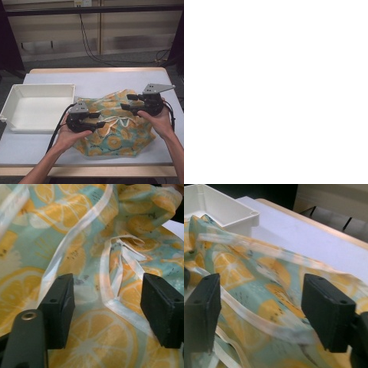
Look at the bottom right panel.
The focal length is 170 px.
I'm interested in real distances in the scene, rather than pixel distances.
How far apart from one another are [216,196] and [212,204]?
0.141ft

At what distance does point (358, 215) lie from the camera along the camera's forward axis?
1423 millimetres

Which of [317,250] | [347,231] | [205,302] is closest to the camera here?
[205,302]

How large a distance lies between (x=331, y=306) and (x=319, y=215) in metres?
2.056

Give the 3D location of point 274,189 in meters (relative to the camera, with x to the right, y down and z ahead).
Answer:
(-0.011, -0.545, 1.101)

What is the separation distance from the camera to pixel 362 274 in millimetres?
337

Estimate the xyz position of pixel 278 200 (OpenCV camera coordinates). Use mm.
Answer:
(15, -508, 1172)

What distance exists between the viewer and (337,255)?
1.228 feet

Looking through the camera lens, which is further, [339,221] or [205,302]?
[339,221]

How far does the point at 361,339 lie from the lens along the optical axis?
2.76 inches

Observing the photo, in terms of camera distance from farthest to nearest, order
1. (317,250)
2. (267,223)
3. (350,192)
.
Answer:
(350,192)
(267,223)
(317,250)

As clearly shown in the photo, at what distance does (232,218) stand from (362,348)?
40.2cm

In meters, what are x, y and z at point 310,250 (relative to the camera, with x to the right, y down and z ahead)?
(0.071, -0.053, 0.383)

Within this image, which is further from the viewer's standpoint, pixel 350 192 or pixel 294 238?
pixel 350 192

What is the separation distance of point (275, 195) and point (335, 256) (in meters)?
0.907

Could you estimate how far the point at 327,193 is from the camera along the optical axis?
1491mm

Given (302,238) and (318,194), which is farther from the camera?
(318,194)

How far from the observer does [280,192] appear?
114.6 cm

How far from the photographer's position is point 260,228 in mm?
444

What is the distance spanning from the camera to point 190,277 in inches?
7.07

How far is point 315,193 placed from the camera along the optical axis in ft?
5.090

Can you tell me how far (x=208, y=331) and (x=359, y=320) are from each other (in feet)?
0.196

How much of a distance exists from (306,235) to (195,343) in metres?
0.396
